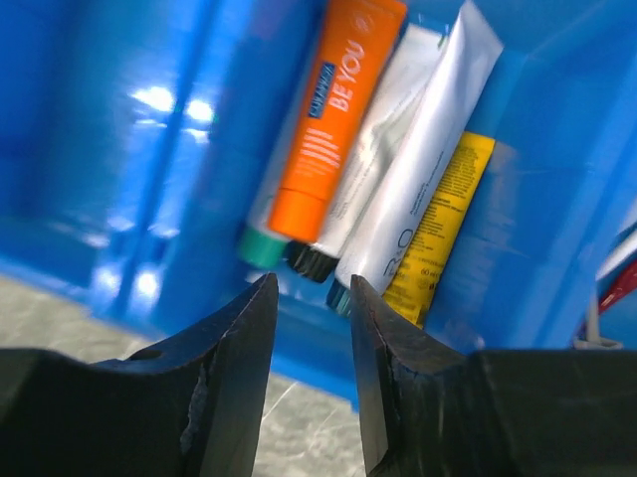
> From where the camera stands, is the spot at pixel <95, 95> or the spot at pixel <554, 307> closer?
the spot at pixel <554, 307>
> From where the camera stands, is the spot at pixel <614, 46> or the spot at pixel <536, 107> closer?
the spot at pixel <614, 46>
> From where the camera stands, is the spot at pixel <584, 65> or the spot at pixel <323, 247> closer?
the spot at pixel <584, 65>
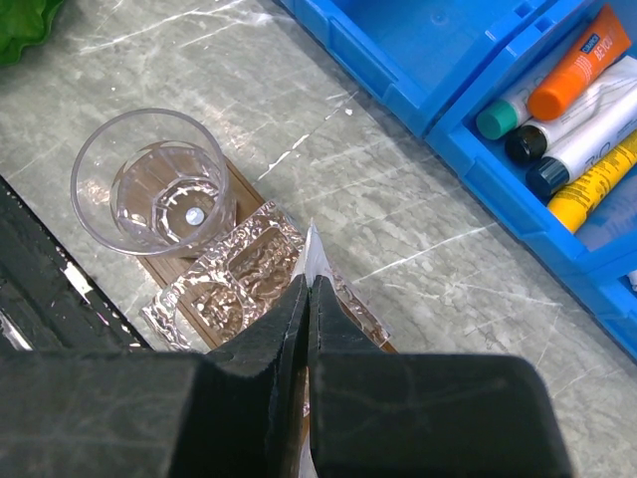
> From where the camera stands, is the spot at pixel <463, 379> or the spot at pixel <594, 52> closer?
the spot at pixel <463, 379>
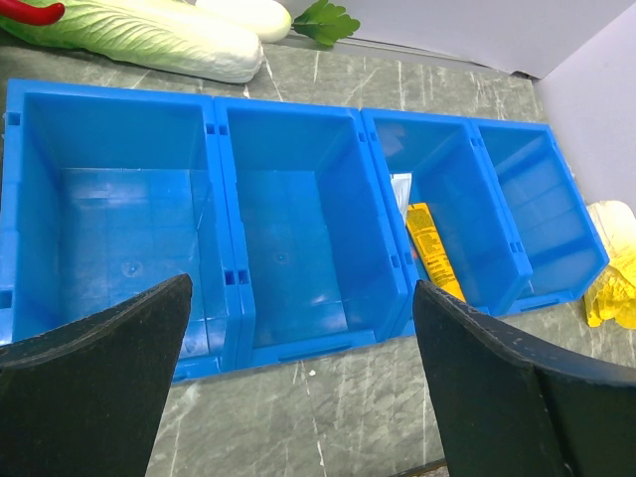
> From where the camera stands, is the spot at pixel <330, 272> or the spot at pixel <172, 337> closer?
the spot at pixel <172, 337>
